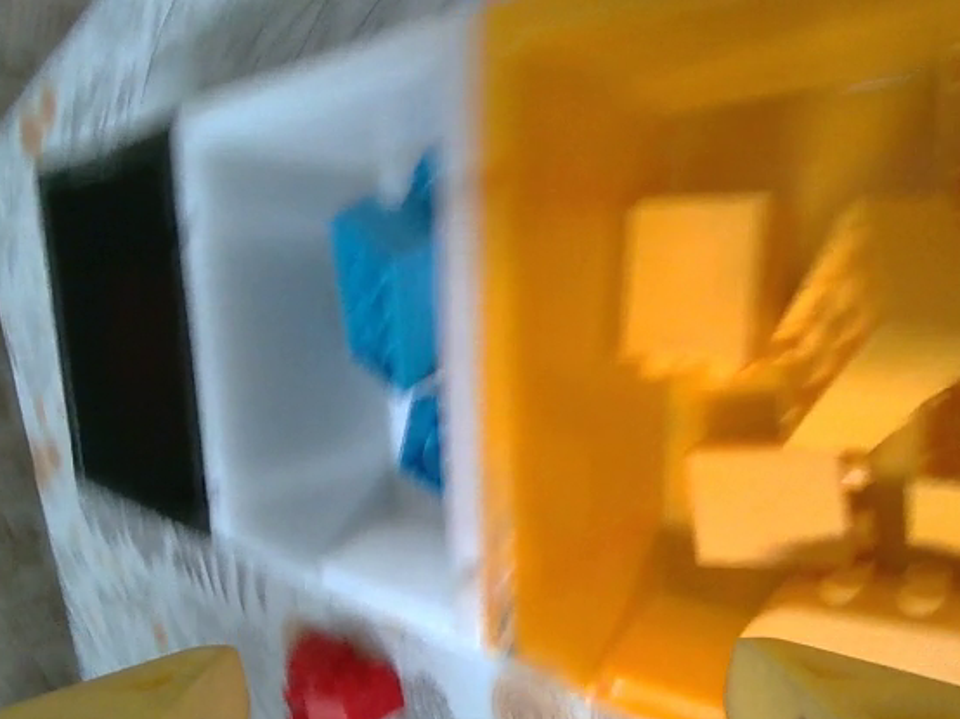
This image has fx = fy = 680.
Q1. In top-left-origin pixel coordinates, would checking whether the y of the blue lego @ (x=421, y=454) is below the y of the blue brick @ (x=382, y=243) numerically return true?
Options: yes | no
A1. no

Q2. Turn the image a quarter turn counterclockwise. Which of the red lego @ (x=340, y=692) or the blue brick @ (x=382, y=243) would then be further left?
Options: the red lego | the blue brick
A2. the blue brick

